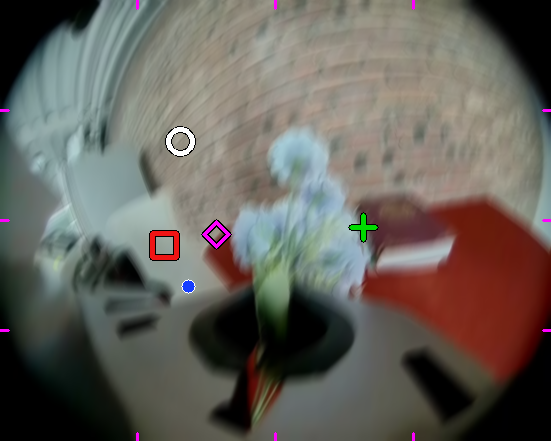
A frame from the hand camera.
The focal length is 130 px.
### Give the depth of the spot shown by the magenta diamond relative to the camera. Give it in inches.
28.0 in

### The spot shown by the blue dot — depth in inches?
4.4 in

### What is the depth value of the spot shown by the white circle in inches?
19.5 in

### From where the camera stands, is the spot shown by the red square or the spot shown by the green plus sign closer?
the spot shown by the red square

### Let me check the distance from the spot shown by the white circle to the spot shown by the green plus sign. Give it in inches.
32.0 in

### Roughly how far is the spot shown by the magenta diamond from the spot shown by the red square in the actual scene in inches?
25.8 in

